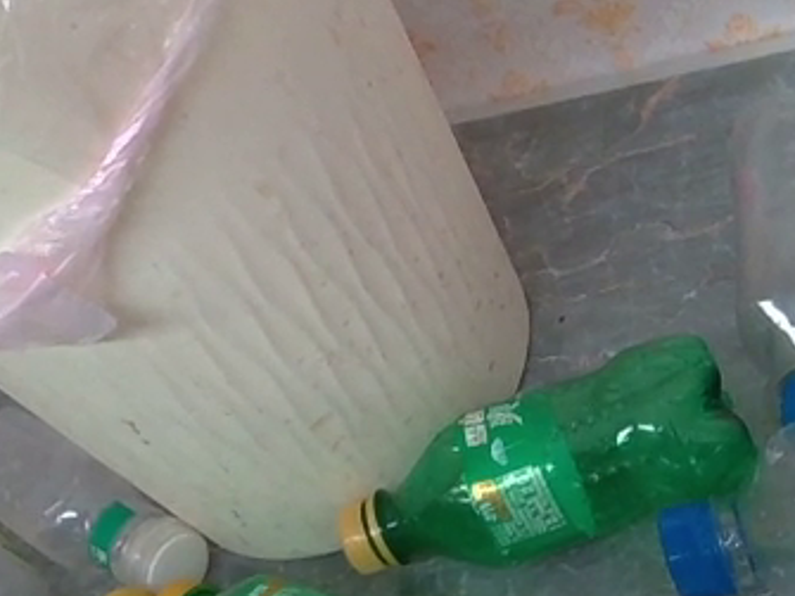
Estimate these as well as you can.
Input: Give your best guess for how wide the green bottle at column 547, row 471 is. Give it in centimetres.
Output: Approximately 5.9 centimetres.
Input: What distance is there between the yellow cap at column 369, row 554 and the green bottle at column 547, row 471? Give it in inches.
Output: Somewhere around 3.4 inches.
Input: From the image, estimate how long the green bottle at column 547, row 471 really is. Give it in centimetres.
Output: 15.8 centimetres, roughly.
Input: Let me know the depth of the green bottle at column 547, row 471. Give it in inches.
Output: The camera is 13.2 inches from the green bottle at column 547, row 471.
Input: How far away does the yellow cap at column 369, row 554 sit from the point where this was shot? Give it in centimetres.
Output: I'd estimate 37.9 centimetres.
